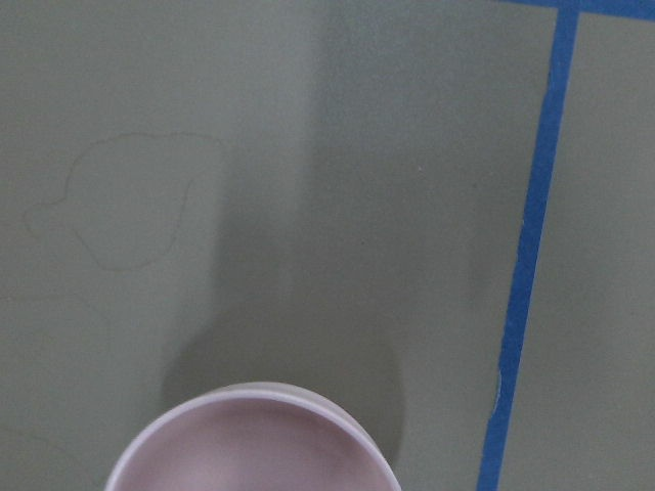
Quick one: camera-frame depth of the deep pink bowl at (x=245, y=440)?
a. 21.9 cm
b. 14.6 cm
a. 21.9 cm
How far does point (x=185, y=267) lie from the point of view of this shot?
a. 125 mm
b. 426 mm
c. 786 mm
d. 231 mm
d. 231 mm
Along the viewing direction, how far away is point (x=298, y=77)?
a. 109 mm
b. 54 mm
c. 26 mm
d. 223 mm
d. 223 mm
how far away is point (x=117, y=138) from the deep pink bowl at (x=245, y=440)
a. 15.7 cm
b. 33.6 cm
a. 15.7 cm
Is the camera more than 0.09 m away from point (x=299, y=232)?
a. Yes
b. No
a. Yes
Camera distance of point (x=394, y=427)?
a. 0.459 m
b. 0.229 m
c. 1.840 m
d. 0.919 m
b. 0.229 m
